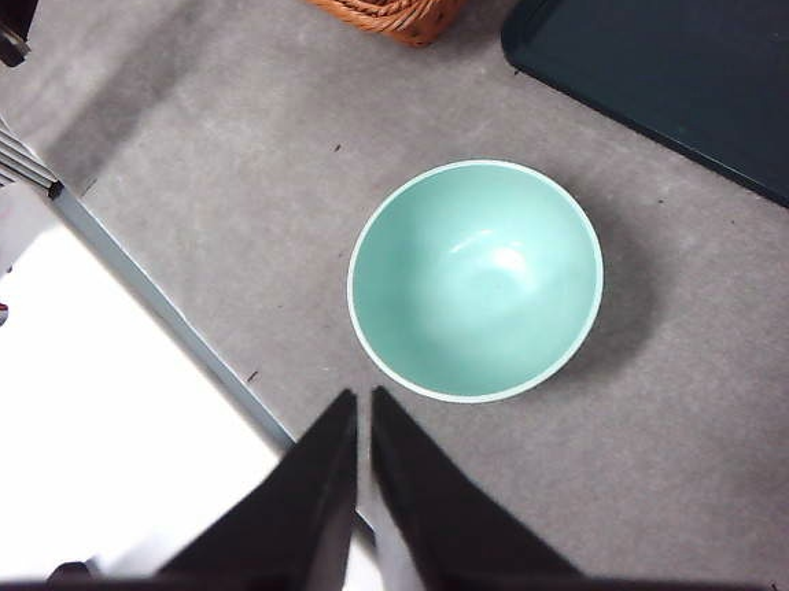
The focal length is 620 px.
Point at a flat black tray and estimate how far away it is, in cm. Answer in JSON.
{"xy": [670, 48], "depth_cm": 34.6}
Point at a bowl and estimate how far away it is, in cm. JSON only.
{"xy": [474, 279], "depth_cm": 34.1}
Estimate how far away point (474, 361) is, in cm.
31.7
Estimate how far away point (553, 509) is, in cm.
29.3
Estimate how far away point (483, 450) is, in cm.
31.5
